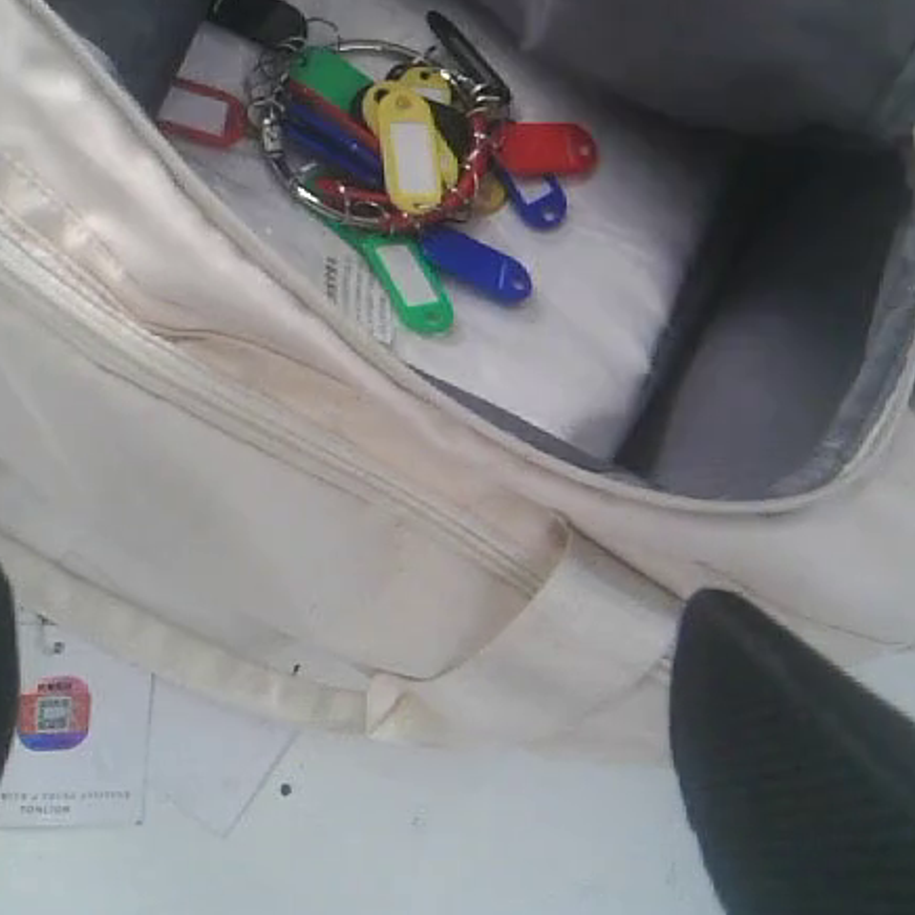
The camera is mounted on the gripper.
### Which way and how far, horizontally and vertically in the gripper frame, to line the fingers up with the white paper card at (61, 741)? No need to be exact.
left 4 inches; down 7 inches

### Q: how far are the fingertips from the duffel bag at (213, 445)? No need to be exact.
7 inches

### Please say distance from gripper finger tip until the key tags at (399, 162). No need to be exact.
11 inches

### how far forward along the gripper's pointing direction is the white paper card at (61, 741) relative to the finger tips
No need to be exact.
8 inches

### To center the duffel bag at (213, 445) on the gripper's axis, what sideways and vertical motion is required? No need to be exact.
left 1 inch; down 2 inches

